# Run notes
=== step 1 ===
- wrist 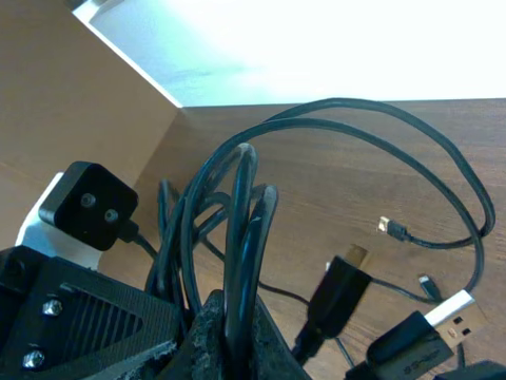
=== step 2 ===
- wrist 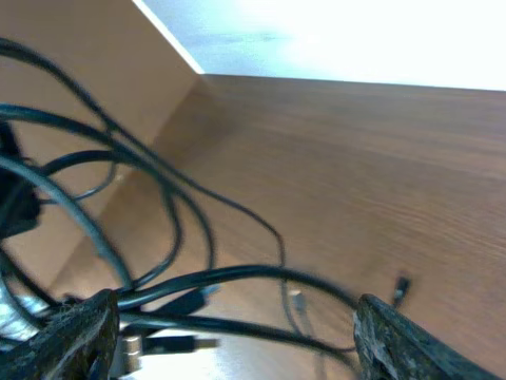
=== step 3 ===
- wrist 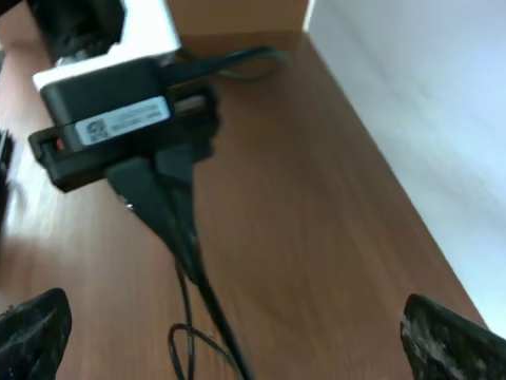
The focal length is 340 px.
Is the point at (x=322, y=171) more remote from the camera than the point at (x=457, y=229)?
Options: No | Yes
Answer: Yes
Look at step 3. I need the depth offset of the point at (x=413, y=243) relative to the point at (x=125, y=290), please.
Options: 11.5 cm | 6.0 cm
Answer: 11.5 cm
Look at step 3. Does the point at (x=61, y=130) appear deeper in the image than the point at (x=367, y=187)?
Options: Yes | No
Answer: No
